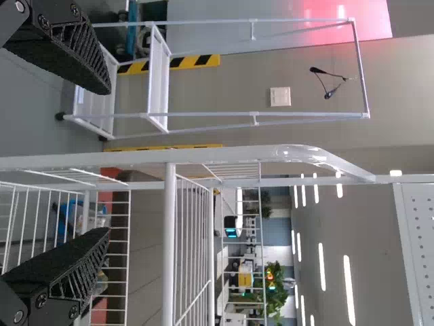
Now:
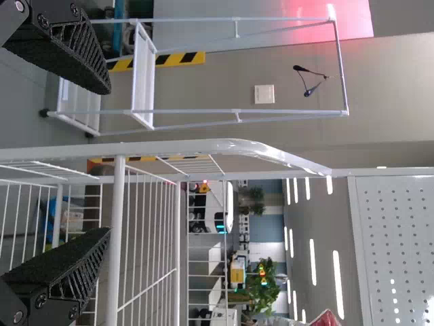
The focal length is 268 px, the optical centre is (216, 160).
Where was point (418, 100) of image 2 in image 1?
out of view
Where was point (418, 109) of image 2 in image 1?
out of view
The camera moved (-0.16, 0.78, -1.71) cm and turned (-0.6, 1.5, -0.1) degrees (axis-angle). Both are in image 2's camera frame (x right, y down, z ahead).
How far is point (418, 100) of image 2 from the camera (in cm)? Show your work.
Match in image 1: out of view, so can't triangulate
Estimated depth ≈ 149.7 cm
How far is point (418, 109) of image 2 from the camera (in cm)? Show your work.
Match in image 1: out of view, so can't triangulate
Estimated depth ≈ 148.6 cm
